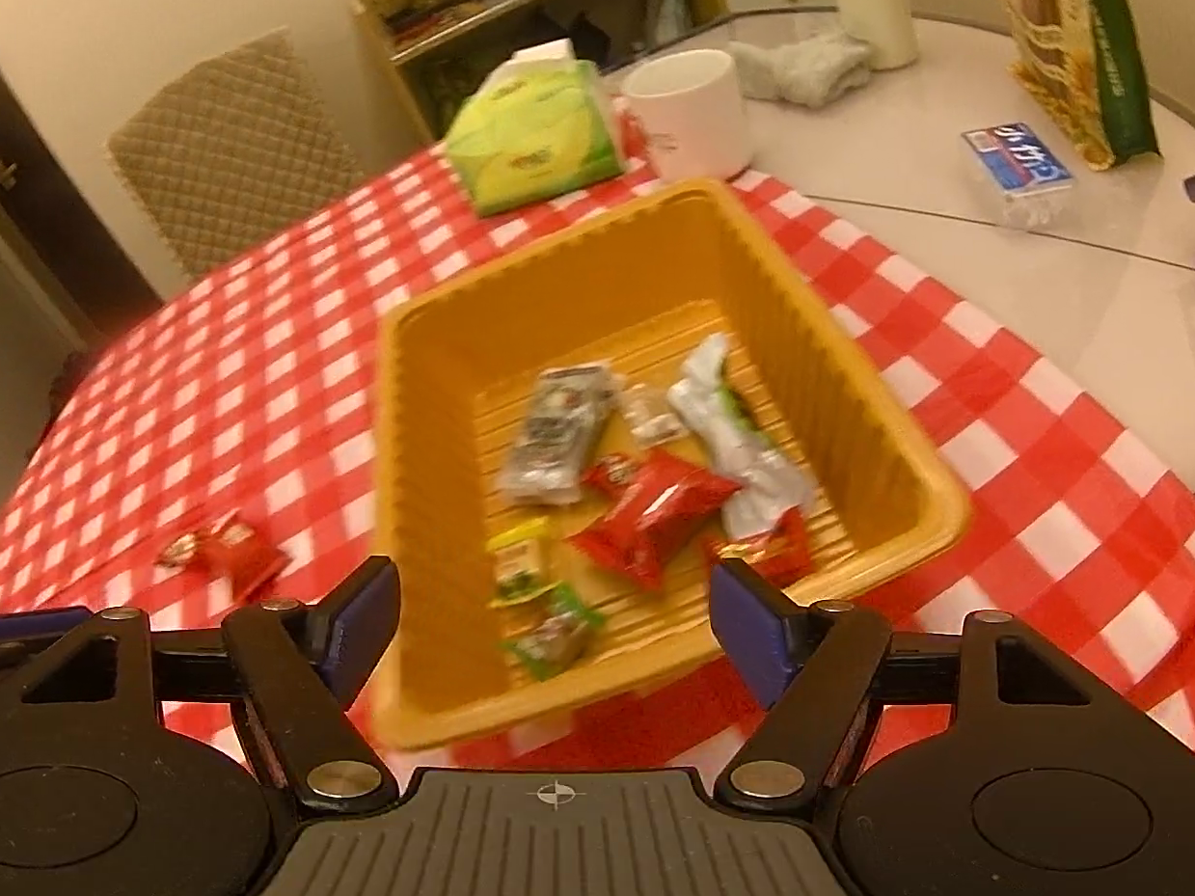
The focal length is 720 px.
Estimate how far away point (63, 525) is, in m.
0.555
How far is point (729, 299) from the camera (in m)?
0.391
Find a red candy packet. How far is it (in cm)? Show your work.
Location: (671, 495)
Edge pixels: (608, 568), (693, 464)
Size in the image = sqrt((693 - 608)**2 + (568 - 464)**2) = 134 px
True size ~ 5.7 cm
Depth = focal length * true size / size in the image = 720 * 5.7 / 134 = 30.6 cm
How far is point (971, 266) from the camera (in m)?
0.363
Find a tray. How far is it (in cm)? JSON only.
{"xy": [639, 282], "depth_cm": 41.8}
